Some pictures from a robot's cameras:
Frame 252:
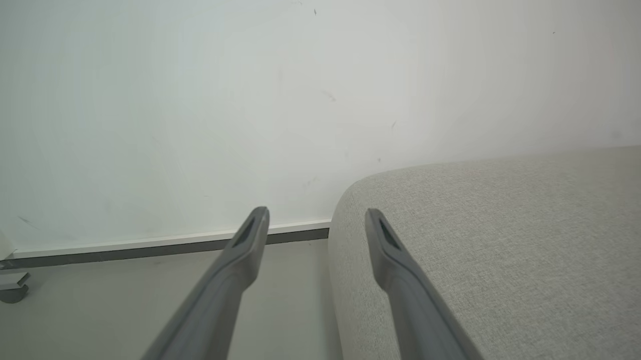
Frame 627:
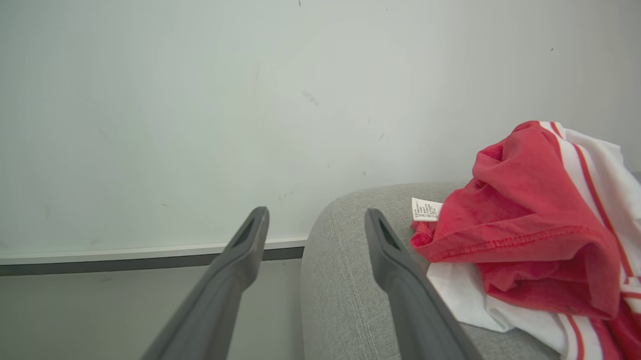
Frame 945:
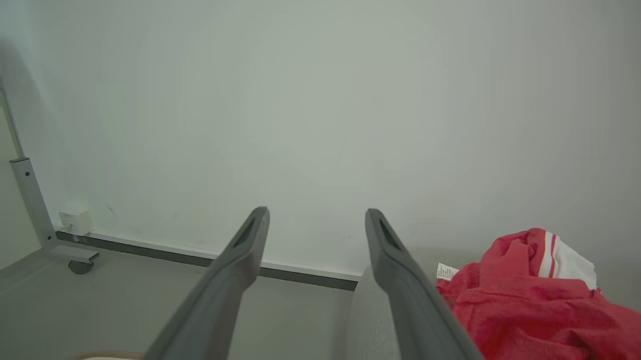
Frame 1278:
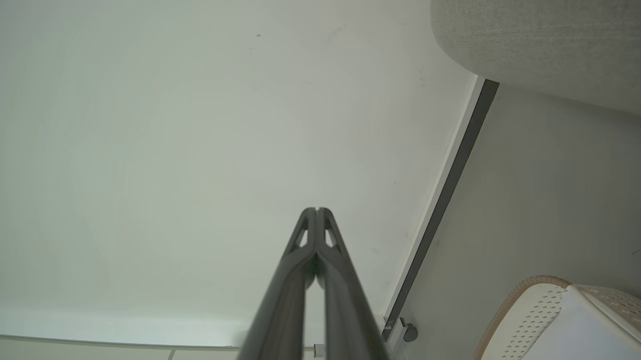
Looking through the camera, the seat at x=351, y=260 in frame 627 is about 24.9 cm away.
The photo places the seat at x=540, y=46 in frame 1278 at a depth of 18.9 cm.
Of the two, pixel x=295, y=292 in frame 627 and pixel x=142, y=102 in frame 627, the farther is pixel x=295, y=292 in frame 627.
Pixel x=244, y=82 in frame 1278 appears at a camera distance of 57.2 cm.
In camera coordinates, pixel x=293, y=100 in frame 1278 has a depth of 60.0 cm.
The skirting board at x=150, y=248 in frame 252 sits 75.2 cm from the camera.
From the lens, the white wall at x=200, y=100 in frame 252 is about 54.7 cm away.
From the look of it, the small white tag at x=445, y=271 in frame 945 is 35.4 cm from the camera.
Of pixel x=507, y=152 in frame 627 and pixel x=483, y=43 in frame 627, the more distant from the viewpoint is pixel x=483, y=43 in frame 627.
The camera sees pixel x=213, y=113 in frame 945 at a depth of 67.2 cm.
